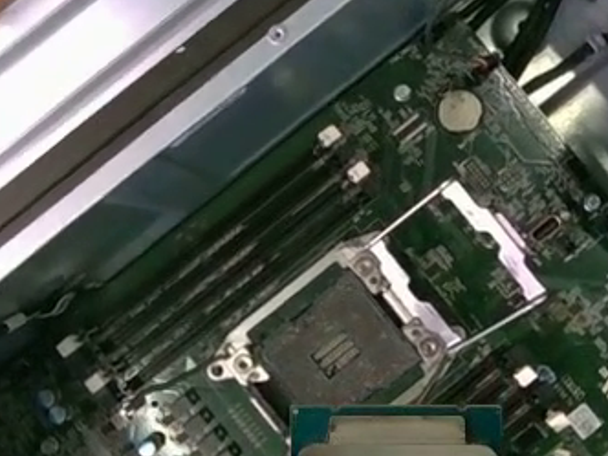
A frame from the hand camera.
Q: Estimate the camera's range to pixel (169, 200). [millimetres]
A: 294 millimetres
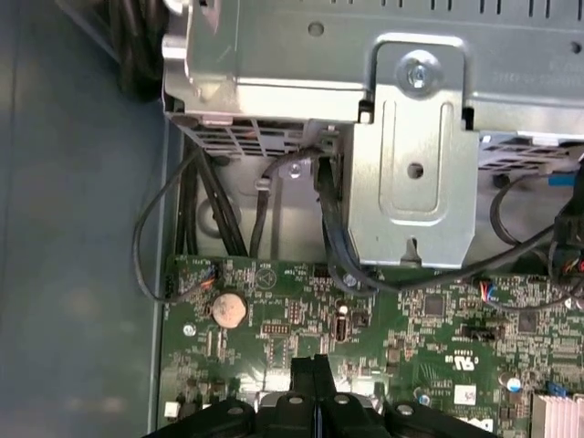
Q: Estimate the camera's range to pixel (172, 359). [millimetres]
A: 216 millimetres
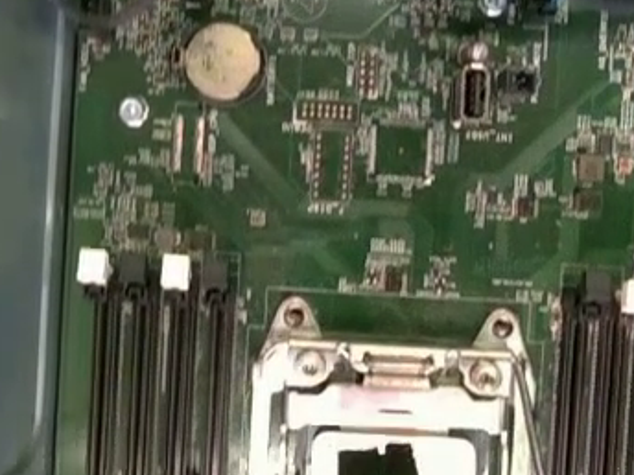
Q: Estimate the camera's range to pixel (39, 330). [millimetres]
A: 192 millimetres
